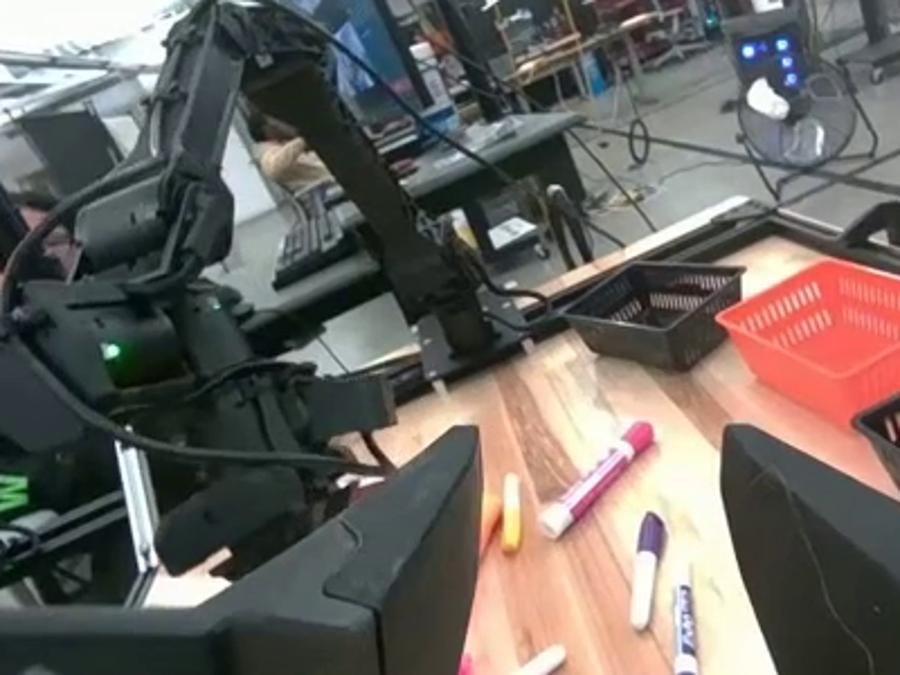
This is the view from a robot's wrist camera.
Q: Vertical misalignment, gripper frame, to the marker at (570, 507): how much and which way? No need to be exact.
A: Moving 0.24 m down aligns it.
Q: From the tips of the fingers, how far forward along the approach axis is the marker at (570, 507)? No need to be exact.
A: About 0.34 m along the axis.
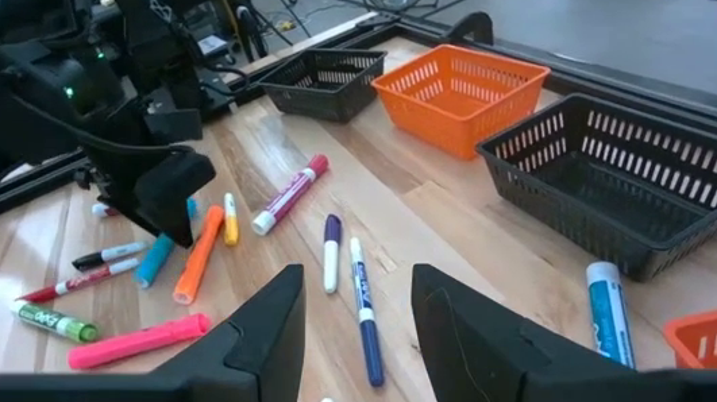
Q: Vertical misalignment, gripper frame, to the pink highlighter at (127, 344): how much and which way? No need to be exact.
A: Moving 0.17 m down aligns it.
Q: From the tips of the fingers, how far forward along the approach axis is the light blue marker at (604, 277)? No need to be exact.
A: About 0.15 m along the axis.
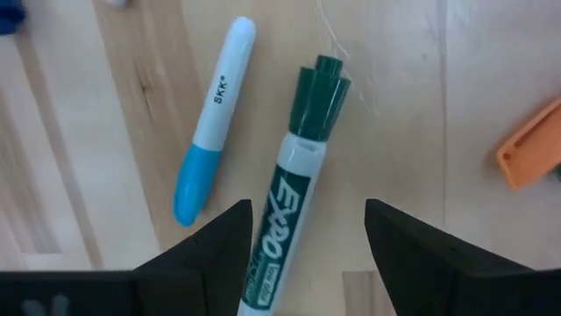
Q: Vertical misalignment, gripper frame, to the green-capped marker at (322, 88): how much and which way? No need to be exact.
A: Moving 0.04 m up aligns it.
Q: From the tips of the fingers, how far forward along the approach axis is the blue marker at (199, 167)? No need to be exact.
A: About 0.01 m along the axis.
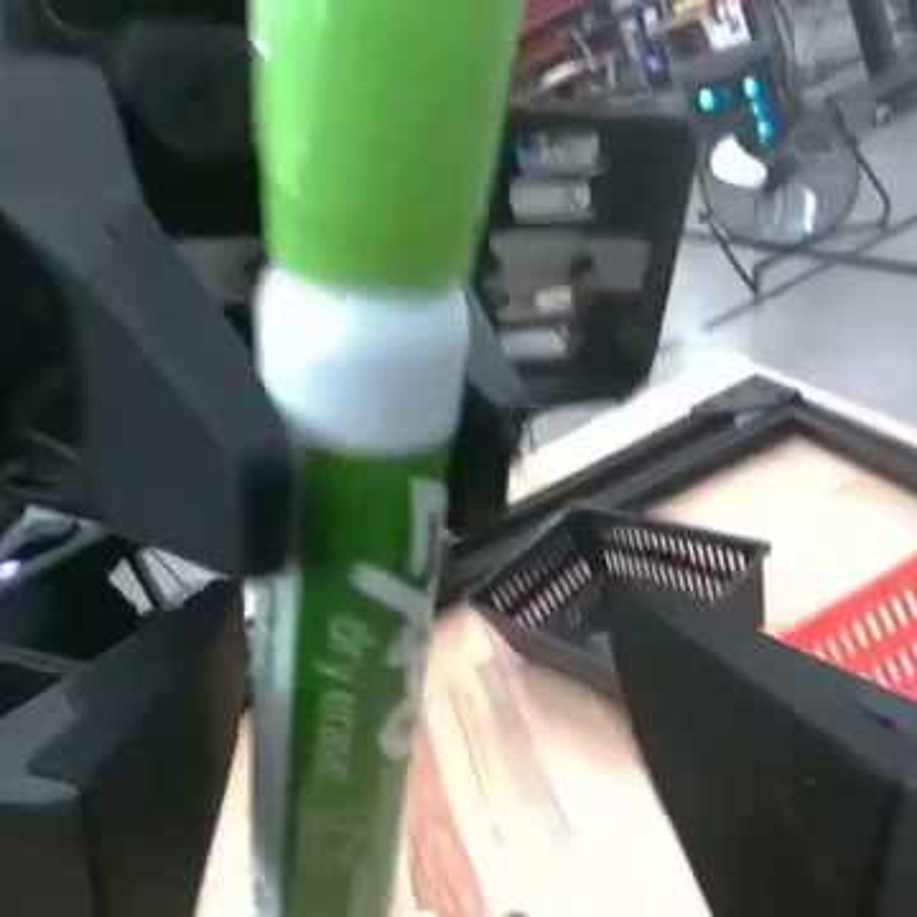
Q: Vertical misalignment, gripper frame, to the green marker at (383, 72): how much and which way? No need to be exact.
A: Moving 0.06 m up aligns it.
